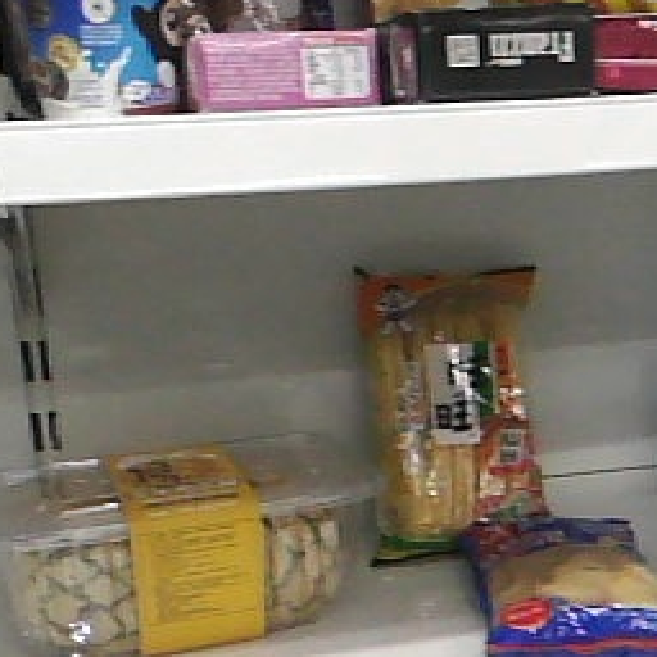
Width-wise, the yellow label at x=191, y=504 comes in at 7 cm.
From the viewpoint of this photo, the yellow label at x=191, y=504 is 70 cm away.
